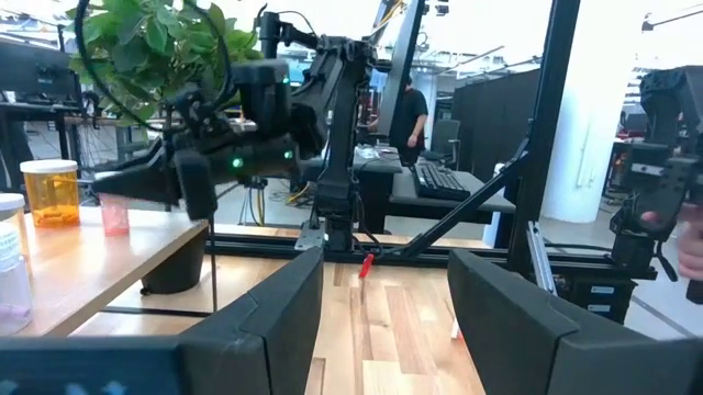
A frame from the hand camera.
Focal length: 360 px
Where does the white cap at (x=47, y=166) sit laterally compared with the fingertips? Left by 32.5 cm.
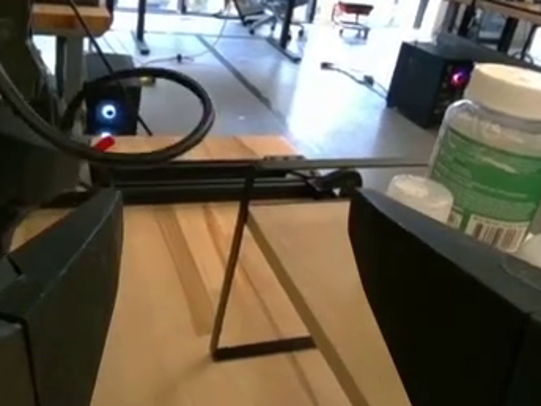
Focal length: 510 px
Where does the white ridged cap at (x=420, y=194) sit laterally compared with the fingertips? Right by 10.2 cm.
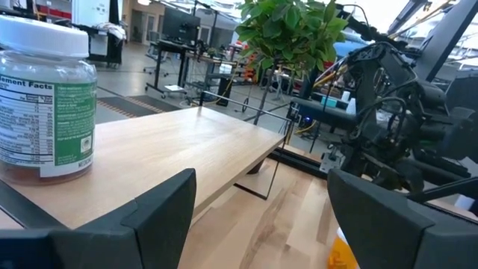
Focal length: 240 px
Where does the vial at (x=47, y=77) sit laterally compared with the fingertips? Left by 13.9 cm.
